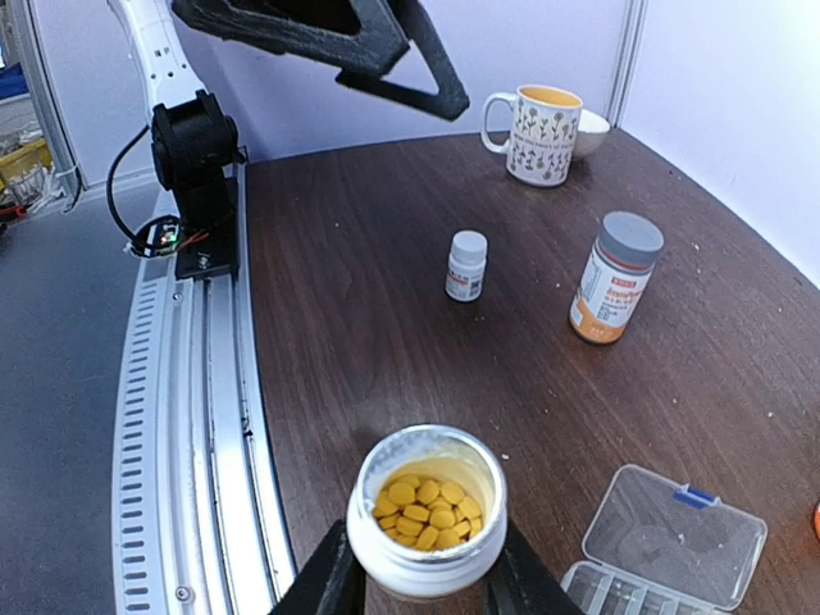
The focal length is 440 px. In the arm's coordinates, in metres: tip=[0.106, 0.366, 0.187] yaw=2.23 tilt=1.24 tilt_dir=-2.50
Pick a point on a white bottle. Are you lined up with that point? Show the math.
White bottle: at (427, 519)
Going straight down, the gripper lands at: (423, 537)
Error right in the picture ≈ -0.001 m
Error up in the picture ≈ -0.007 m, after correcting for the viewing angle (in raw pixels, the point is above the landing spot)
Picture right, in the arm's axes = (cos(yaw), sin(yaw)) = (cos(2.23), sin(2.23)) = (-0.612, 0.790)
Picture up, in the arm's axes = (-sin(yaw), cos(yaw)) = (-0.790, -0.612)
Move = error right · picture right + error up · picture up = -0.001 · (-0.612, 0.790) + (-0.007) · (-0.790, -0.612) = (0.006, 0.003) m
New position = tip + move = (0.106, 0.366) + (0.006, 0.003) = (0.112, 0.369) m
Distance to move = √(0.006² + 0.003²) = 0.007 m
Lined up (within 0.02 m)? 0.007 < 0.02, so yes
